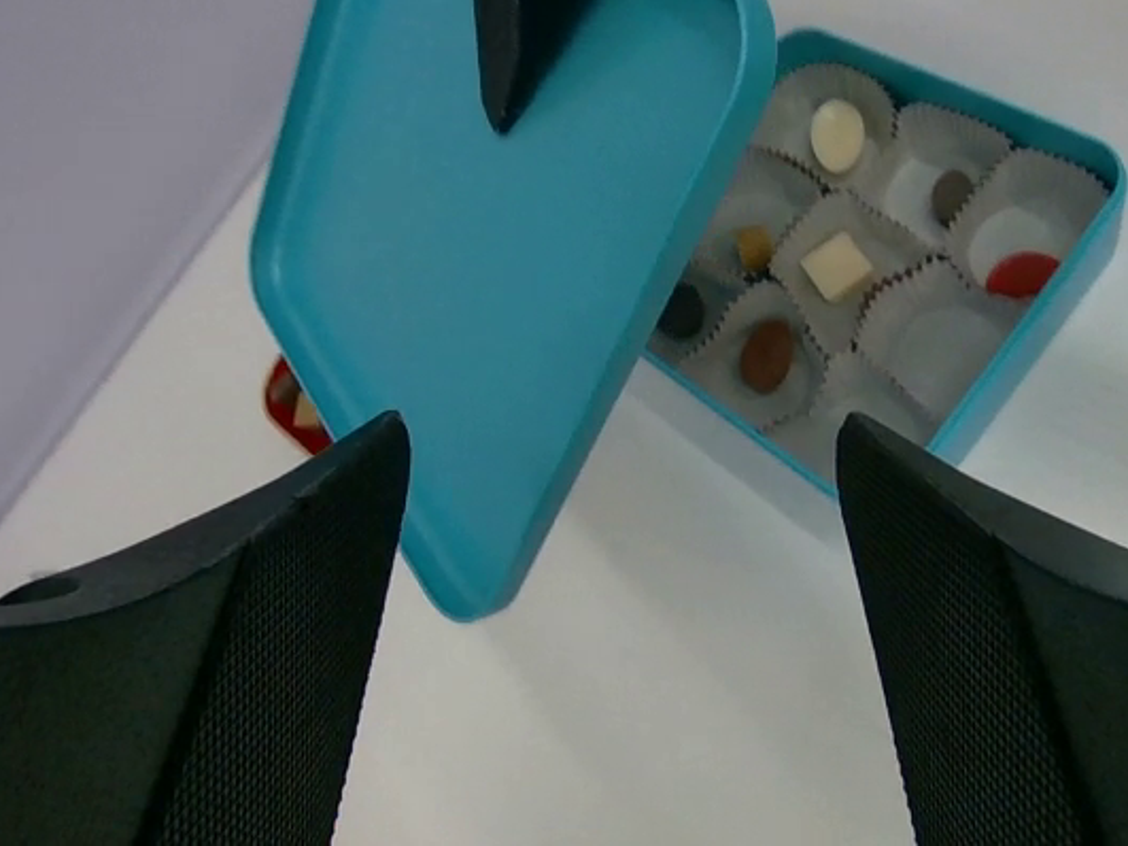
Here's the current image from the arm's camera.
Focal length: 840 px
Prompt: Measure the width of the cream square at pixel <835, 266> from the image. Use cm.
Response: 2.8cm

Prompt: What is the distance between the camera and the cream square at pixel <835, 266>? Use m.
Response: 0.409m

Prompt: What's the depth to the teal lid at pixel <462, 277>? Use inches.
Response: 9.5in

